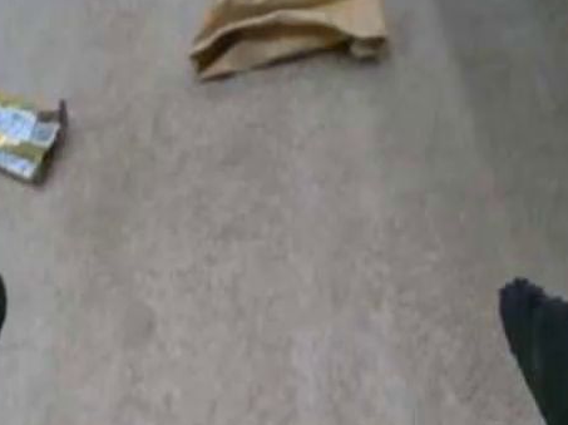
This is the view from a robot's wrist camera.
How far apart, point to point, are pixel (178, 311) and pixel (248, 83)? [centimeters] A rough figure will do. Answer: 22
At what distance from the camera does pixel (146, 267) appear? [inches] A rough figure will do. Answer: 18
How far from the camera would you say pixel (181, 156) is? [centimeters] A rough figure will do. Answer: 54
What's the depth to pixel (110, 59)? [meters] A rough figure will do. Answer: 0.64
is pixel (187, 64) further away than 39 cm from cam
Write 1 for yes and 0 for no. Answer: 1
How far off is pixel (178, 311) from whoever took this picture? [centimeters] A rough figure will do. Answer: 44
